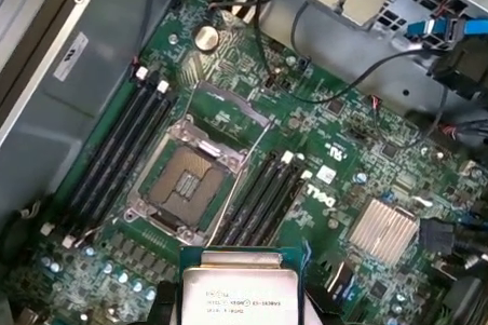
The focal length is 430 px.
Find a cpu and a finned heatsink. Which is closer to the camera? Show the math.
Cpu: at (239, 323), depth ≈ 13.9 cm
Finned heatsink: at (385, 231), depth ≈ 34.8 cm
Comparison: 13.9 < 34.8
Answer: cpu
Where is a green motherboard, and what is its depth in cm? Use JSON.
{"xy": [340, 156], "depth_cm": 36.0}
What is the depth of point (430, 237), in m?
0.304
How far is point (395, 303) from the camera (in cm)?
35.7
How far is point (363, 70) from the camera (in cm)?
37.5
